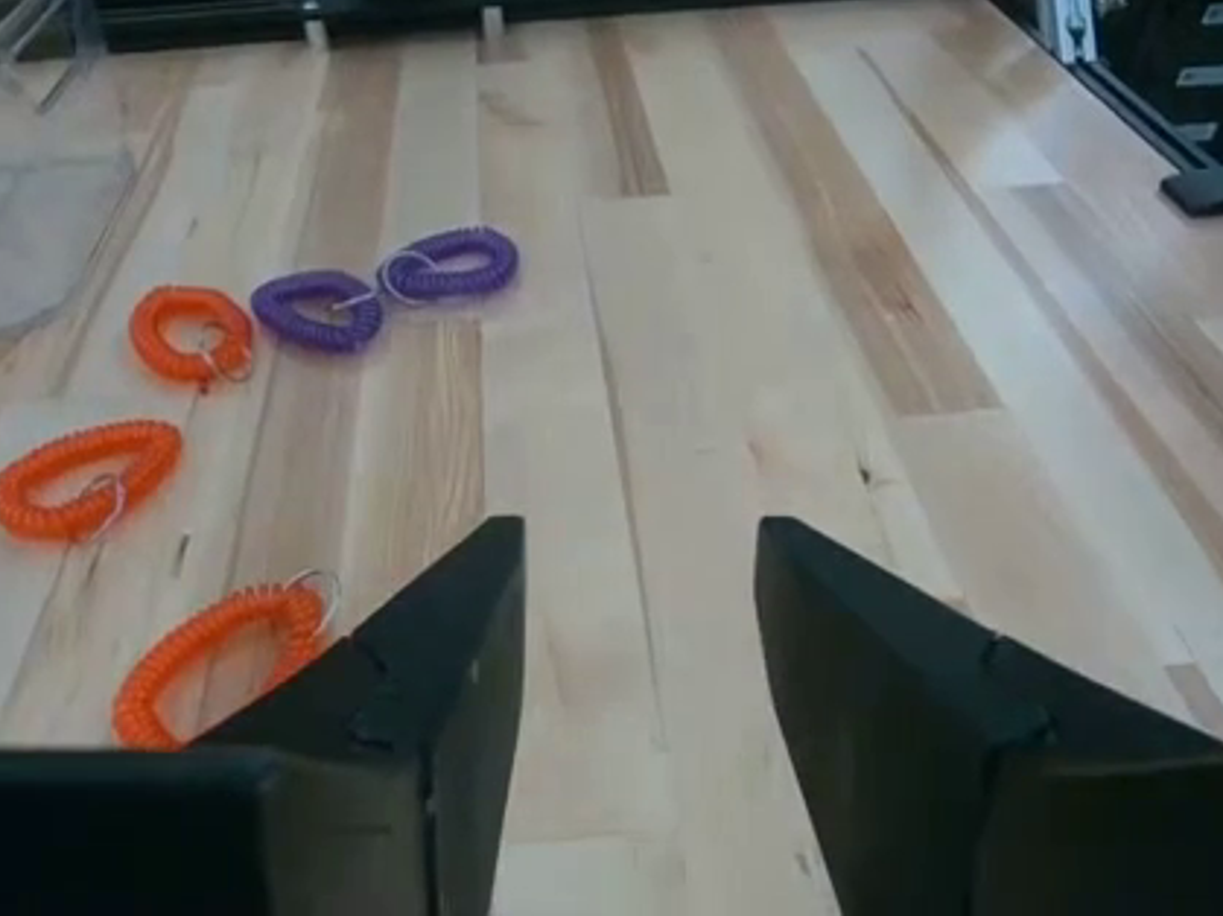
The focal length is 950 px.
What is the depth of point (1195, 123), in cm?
67.5
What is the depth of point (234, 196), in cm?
46.1
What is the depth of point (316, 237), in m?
0.431
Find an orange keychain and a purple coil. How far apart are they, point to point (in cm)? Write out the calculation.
Orange keychain: at (176, 301), depth ≈ 38.3 cm
Purple coil: at (316, 287), depth ≈ 38.8 cm
Difference across the image ≈ 5.6 cm
Depth difference = 38.8 − 38.3 = 0.5 cm
Distance = √(difference across the image² + depth difference²) = √(5.6² + 0.5²) = 5.6 cm
